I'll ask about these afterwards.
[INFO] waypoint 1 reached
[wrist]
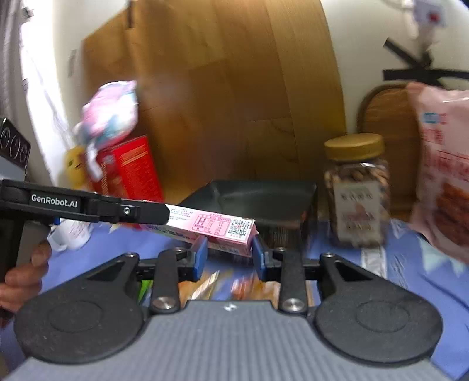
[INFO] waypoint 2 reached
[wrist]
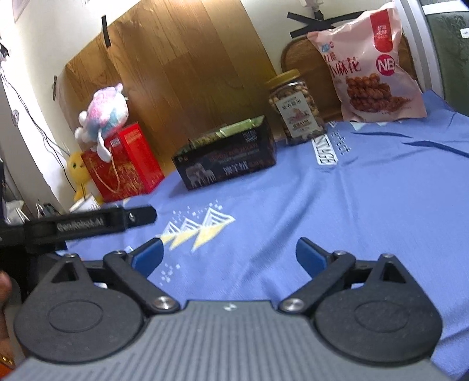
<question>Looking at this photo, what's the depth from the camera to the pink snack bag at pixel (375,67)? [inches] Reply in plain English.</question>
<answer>Estimated at 11.6 inches.</answer>
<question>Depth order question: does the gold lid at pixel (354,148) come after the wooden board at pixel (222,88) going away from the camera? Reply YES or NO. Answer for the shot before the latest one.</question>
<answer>NO.</answer>
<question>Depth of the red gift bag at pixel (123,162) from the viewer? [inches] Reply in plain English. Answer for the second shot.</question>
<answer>I'd estimate 21.9 inches.</answer>
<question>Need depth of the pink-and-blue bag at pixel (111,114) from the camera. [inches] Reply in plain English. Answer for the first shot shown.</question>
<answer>Approximately 15.1 inches.</answer>
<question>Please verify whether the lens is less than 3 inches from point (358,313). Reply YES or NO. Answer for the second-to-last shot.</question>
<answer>YES.</answer>
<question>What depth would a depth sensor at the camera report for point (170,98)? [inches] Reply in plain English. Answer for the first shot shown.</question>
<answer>Point (170,98) sits about 17.0 inches away.</answer>
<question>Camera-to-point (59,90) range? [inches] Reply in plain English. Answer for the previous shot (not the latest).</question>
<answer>Roughly 24.2 inches.</answer>
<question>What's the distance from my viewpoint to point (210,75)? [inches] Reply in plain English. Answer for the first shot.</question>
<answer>About 14.4 inches from the camera.</answer>
